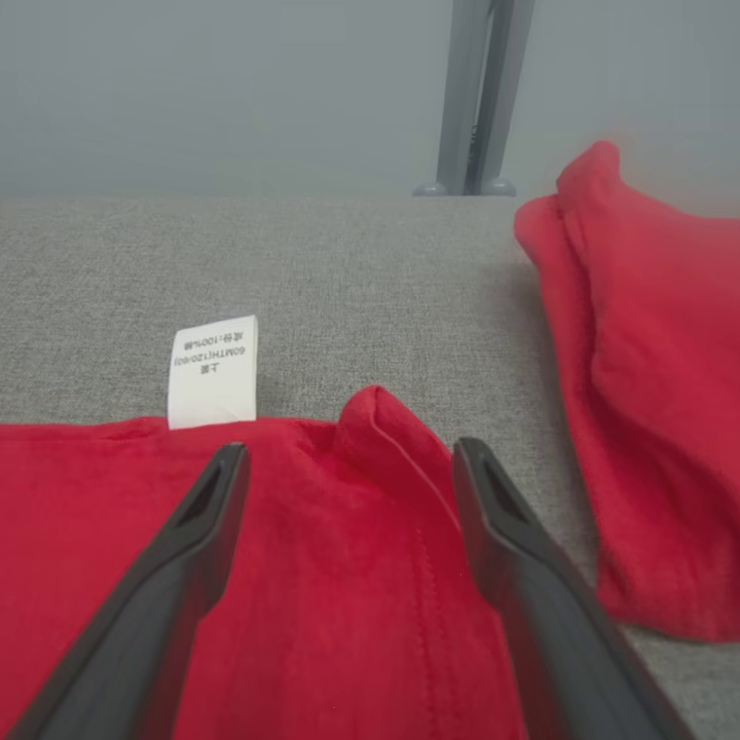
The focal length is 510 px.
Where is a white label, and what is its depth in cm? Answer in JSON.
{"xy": [212, 373], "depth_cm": 14.0}
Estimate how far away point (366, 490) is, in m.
0.132
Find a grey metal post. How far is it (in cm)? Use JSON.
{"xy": [478, 91], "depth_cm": 49.7}
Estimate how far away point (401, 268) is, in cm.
22.5
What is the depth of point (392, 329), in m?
0.194
